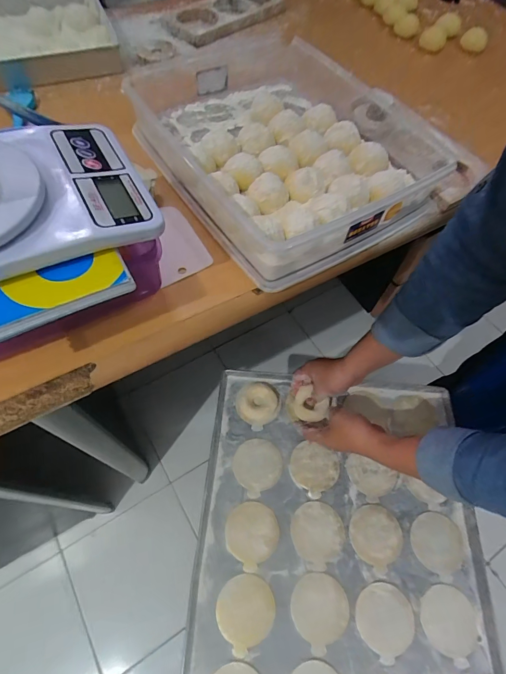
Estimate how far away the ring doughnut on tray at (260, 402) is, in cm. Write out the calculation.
Opposite edges: (258, 382), (258, 428)
Physical span ≈ 8.0 cm
Span in the image = 428 − 382 = 46 px
Focal length ≈ 360 px
Distance from the camera = focal length × physical span ÷ span in the image = 360 × 8.0 ÷ 46 = 62.6 cm
